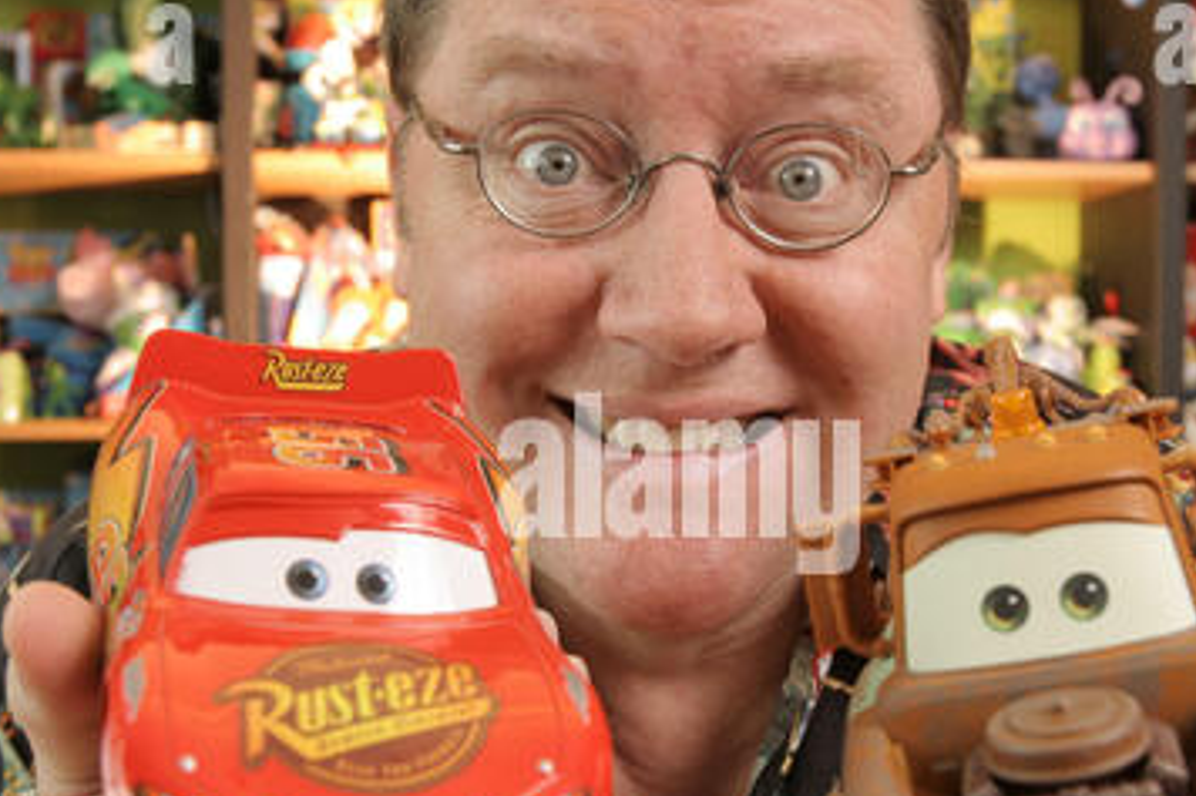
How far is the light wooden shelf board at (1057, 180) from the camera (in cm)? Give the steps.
Edge pixels: (959, 180), (1155, 180)
Real span ≈ 33.4 cm
Span in pixels = 1155 - 959 = 196 px
Focal length ≈ 1440 px
Distance from the camera = focal length × real span / span in pixels = 1440 × 33.4 / 196 = 245.4 cm
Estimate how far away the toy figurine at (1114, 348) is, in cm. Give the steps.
Edge pixels: (1113, 289), (1102, 394)
Real span ≈ 18.4 cm
Span in pixels = √((1113 - 1102)² + (394 - 289)²) = 106 px
Distance from the camera = focal length × real span / span in pixels = 1440 × 18.4 / 106 = 250.0 cm
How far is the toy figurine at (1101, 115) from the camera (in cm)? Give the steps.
Edge pixels: (1057, 137), (1139, 137)
Real span ≈ 14.4 cm
Span in pixels = 1139 - 1057 = 82 px
Distance from the camera = focal length × real span / span in pixels = 1440 × 14.4 / 82 = 252.9 cm
